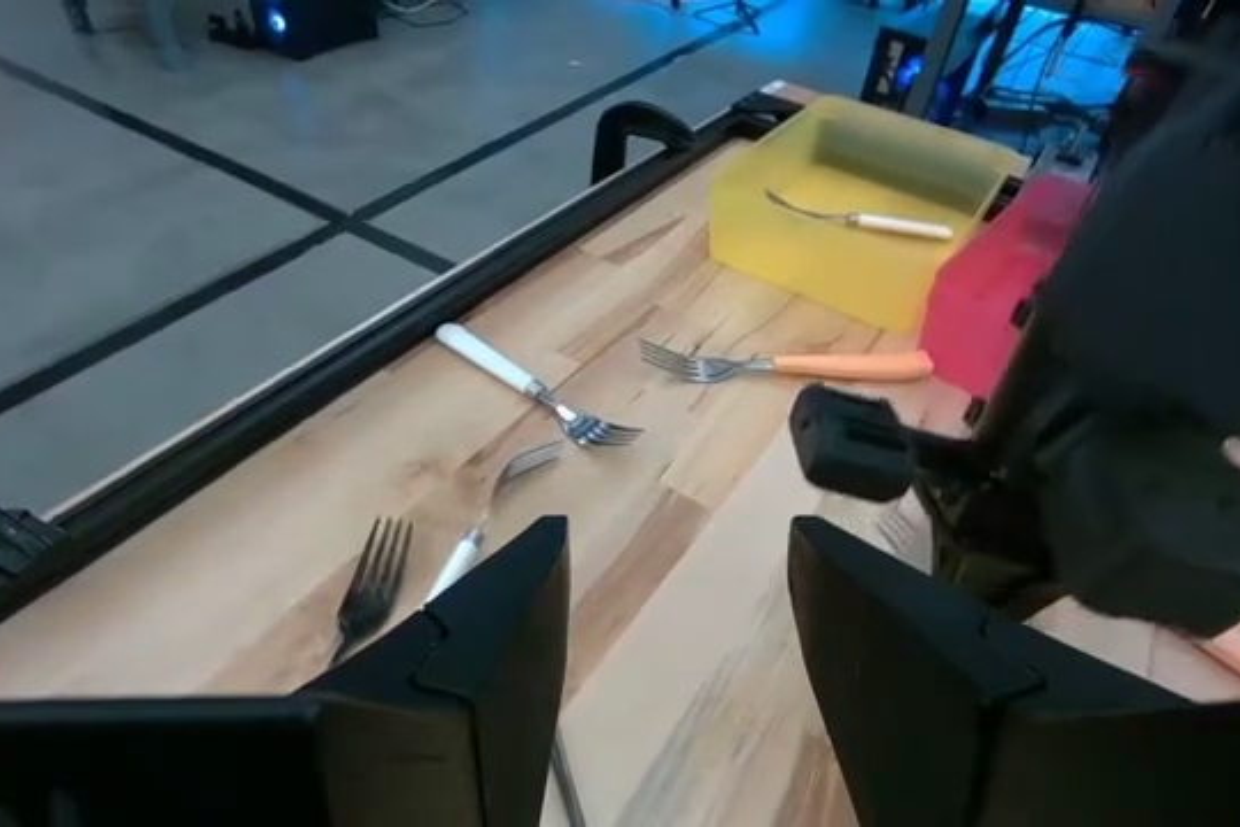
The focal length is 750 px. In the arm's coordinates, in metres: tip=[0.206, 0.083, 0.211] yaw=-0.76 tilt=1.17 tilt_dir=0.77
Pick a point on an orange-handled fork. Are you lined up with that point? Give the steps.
Orange-handled fork: pixel (802, 364)
Spot straight below the gripper: below the picture
Error right in the picture ≈ 0.135 m
Error up in the picture ≈ 0.320 m
Picture right, in the arm's axes = (cos(yaw), sin(yaw)) = (cos(-0.76), sin(-0.76)) = (0.725, -0.689)
Picture up, in the arm's axes = (-sin(yaw), cos(yaw)) = (0.689, 0.725)
Move = error right · picture right + error up · picture up = 0.135 · (0.725, -0.689) + 0.320 · (0.689, 0.725) = (0.318, 0.139) m
Goal = tip + move = (0.206, 0.083) + (0.318, 0.139) = (0.524, 0.222) m
Length of the move = √(0.318² + 0.139²) = 0.347 m
Lined up (within 0.02 m)? 0.347 ≥ 0.02, so no
